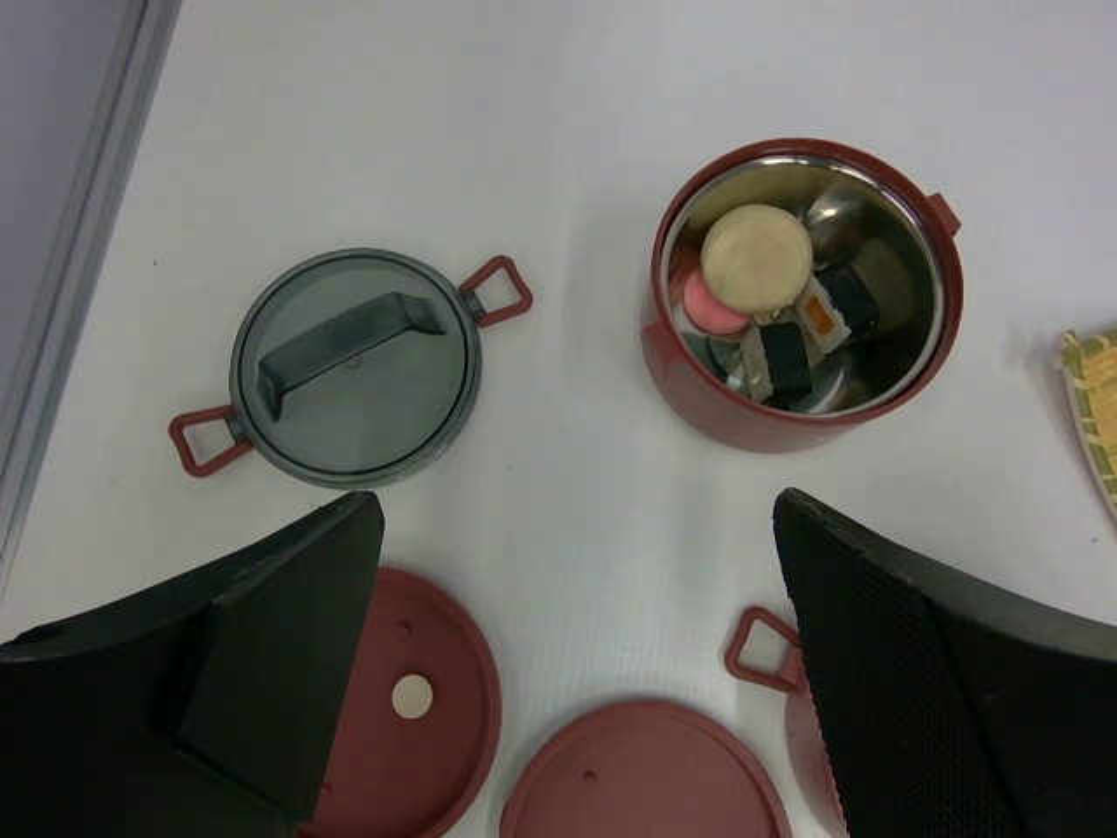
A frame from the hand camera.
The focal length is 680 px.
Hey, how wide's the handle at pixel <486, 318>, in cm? Probably around 3.5 cm.
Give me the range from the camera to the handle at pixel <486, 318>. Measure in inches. Depth: 15.9 in.
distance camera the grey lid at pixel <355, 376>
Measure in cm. 38.9 cm or so.
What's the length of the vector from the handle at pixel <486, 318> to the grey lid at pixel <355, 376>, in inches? Estimated: 3.2 in.
